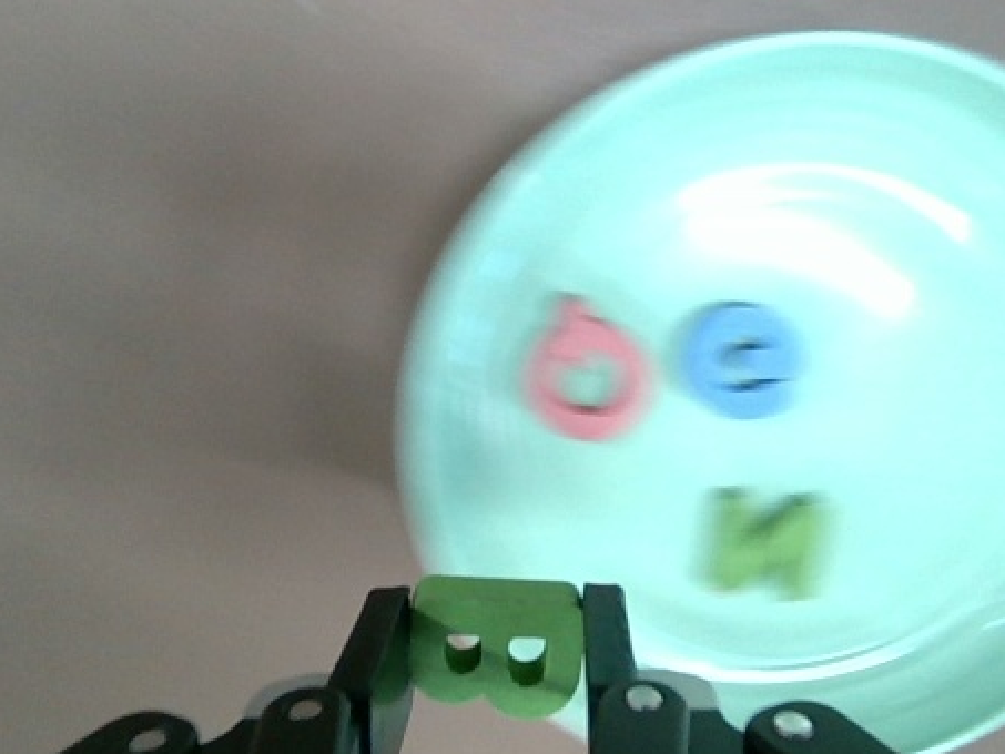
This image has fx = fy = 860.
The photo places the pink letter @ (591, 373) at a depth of 22.7 cm.
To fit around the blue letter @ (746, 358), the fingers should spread 3.2 cm.
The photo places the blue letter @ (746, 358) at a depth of 22.6 cm.
